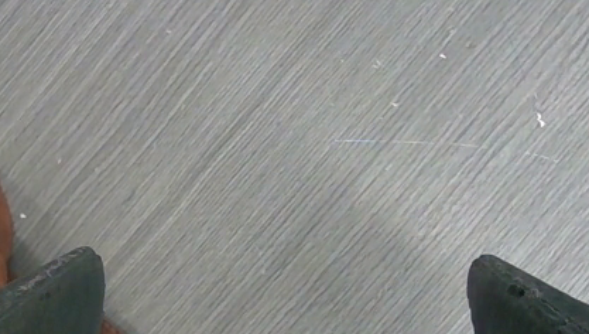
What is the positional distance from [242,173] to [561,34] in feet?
0.574

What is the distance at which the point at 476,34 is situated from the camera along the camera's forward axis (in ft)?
1.020

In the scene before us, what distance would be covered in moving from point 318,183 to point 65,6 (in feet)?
0.573

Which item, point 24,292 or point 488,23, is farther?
point 488,23

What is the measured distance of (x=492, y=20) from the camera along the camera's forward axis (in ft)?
1.019

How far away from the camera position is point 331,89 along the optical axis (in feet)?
1.044

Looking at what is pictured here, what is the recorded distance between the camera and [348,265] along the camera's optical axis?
306 millimetres

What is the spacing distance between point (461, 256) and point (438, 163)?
47mm

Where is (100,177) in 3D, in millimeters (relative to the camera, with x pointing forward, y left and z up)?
(330, 105, -6)

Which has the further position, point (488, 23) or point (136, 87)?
point (136, 87)

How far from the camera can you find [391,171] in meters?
0.309

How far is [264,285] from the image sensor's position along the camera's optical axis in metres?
0.311

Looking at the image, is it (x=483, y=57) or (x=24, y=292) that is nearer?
(x=24, y=292)

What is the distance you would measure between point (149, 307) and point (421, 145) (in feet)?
0.539

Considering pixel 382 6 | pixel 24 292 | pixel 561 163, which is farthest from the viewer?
pixel 382 6

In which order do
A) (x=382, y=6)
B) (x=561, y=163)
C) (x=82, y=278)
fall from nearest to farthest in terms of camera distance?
(x=82, y=278), (x=561, y=163), (x=382, y=6)

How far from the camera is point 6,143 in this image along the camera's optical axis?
0.340m

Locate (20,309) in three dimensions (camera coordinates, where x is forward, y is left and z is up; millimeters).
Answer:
(105, 47, -25)

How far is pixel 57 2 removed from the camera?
1.134ft

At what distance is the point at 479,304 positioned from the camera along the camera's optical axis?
0.444 feet

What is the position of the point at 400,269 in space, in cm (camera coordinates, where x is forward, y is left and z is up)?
(30.3, -5.3, -5.1)

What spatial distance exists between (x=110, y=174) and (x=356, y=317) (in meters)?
0.151

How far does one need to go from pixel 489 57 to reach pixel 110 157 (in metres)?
0.205
